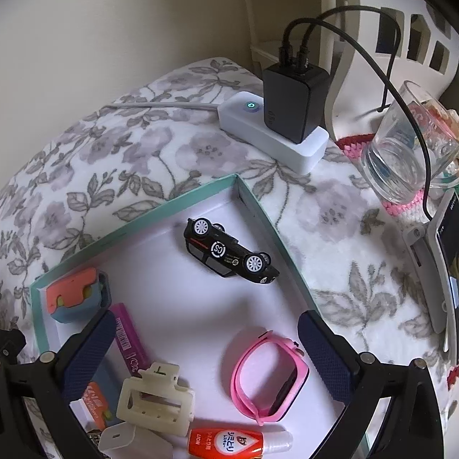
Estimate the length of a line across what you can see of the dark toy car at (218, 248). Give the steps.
Real span: about 6.9 cm
Edges: (185, 228), (271, 281)
Span in the image = sqrt((271 - 185)^2 + (281 - 228)^2) = 101 px
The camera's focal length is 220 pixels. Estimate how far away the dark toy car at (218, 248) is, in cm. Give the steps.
Distance = focal length * real span / span in the image = 220 * 6.9 / 101 = 15.0 cm
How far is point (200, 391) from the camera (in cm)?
13.9
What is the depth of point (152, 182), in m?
0.215
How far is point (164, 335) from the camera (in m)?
0.160
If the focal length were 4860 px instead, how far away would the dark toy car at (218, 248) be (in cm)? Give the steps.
Distance = focal length * real span / span in the image = 4860 * 6.9 / 101 = 332.0 cm
